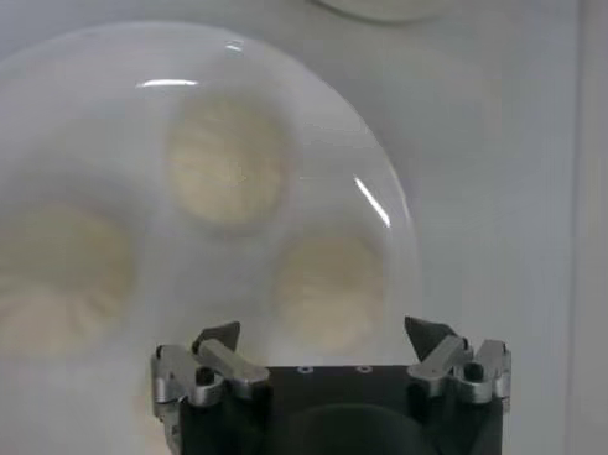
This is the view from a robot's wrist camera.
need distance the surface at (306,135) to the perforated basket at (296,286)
perforated basket not visible
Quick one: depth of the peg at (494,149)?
not found
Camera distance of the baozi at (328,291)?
0.296 meters
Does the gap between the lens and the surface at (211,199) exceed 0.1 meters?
yes
